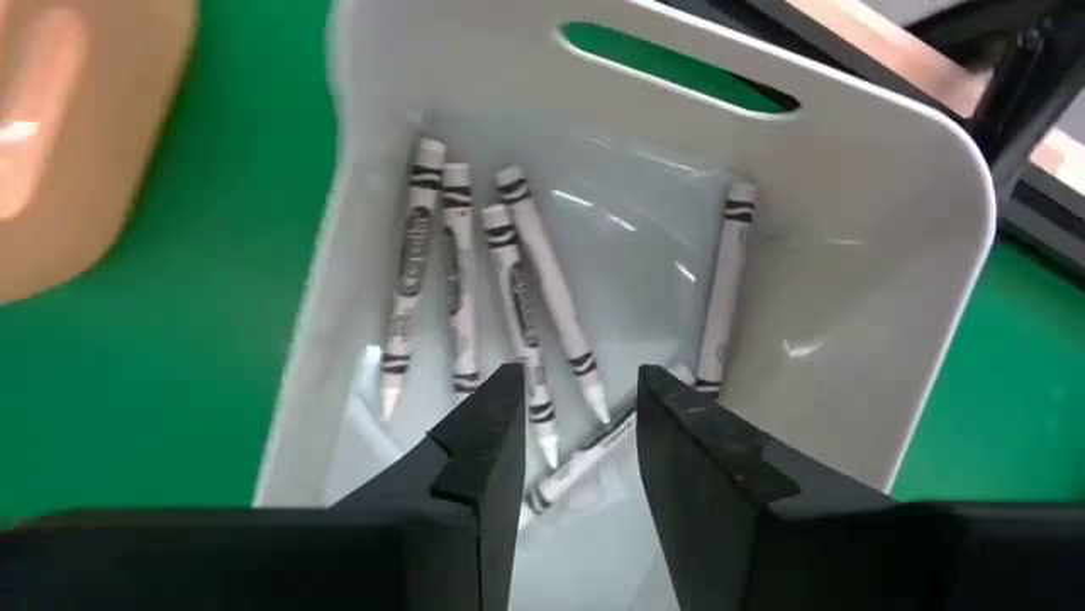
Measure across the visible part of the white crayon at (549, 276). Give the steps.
Real size: about 9.2 cm
Edges: (505, 168), (608, 421)
Apparent size = sqrt((608 - 505)^2 + (421 - 168)^2) = 273 px
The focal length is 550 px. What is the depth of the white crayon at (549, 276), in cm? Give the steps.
Depth = focal length * real size / apparent size = 550 * 9.2 / 273 = 18.5 cm
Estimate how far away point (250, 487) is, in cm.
19.4
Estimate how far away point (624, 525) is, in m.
0.200
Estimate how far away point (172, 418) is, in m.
0.189
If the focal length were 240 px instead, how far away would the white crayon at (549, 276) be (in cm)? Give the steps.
Depth = focal length * real size / apparent size = 240 * 9.2 / 273 = 8.1 cm
